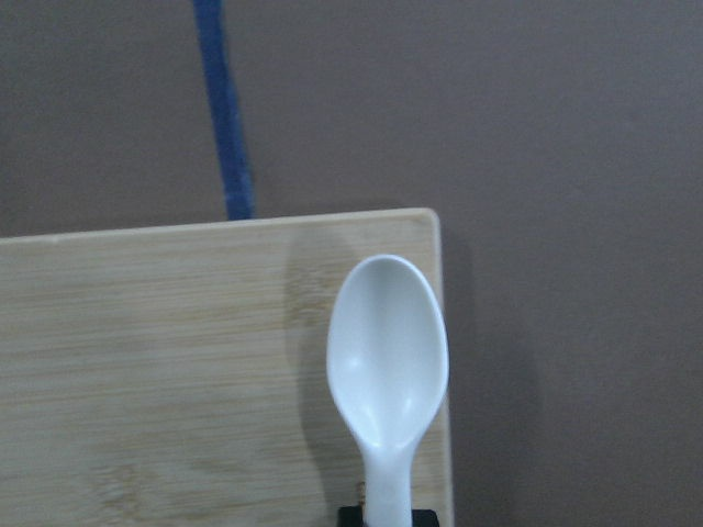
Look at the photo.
> depth of the spot at pixel (171, 295)
around 16.6 cm
> Distance of the spot at pixel (103, 277) from the lens?
around 16.5 cm
> Checking: how far is the spot at pixel (163, 75) from the spot at pixel (685, 32)?
around 18.5 cm
